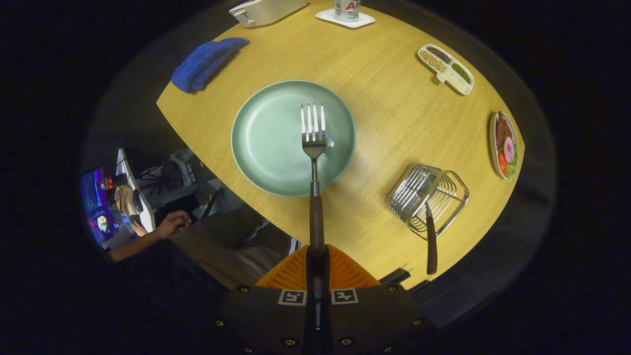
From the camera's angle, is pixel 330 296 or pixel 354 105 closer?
pixel 330 296

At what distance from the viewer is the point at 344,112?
22.2 centimetres

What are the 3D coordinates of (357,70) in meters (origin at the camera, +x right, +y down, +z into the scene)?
(0.068, -0.238, 0.219)

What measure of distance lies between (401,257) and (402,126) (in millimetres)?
321

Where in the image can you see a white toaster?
(265, 11)

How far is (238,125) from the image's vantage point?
232 mm

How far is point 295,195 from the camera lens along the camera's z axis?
25.2cm

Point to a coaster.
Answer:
(346, 24)

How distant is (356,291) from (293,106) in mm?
280

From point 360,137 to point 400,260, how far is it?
0.324 m

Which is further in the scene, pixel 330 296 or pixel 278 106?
pixel 278 106

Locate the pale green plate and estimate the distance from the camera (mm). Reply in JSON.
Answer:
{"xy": [269, 143], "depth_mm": 255}

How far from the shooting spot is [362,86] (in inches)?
8.97

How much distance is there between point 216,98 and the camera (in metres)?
0.241

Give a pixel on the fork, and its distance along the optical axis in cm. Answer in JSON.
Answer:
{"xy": [313, 137], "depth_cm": 19.0}

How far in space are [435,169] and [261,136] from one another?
0.960 feet

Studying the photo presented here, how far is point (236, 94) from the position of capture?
0.239m

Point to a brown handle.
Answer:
(431, 241)

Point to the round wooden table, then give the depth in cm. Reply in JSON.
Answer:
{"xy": [384, 113], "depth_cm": 23.8}

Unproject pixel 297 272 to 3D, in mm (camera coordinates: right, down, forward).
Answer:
(-15, 71, 96)

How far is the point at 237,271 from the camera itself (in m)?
0.254

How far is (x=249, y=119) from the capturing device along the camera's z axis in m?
0.238
